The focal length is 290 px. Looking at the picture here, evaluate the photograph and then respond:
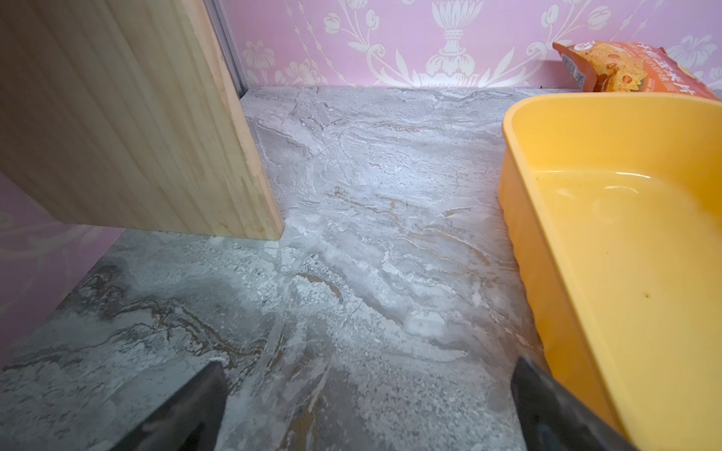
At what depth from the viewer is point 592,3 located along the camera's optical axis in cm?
31.2

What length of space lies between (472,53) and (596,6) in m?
0.138

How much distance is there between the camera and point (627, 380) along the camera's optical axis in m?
0.147

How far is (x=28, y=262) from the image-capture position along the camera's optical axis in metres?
0.224

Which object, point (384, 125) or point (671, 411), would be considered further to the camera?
point (384, 125)

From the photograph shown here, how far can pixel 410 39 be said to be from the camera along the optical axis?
0.371m

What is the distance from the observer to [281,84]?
0.447 meters

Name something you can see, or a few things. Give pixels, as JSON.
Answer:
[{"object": "tray wall", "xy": [520, 200]}]

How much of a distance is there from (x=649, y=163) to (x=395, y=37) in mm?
303

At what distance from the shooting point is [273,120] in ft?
1.152

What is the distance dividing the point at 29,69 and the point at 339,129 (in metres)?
0.229

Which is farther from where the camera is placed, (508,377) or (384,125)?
(384,125)

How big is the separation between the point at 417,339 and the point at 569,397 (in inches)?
3.95

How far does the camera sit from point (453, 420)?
0.146 m

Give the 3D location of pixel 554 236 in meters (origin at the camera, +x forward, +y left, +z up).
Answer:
(0.129, -0.087, -0.004)

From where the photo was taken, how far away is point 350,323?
0.182 m

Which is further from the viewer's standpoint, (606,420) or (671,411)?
(671,411)

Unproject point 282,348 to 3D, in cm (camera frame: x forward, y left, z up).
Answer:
(17.8, 4.6, -6.7)
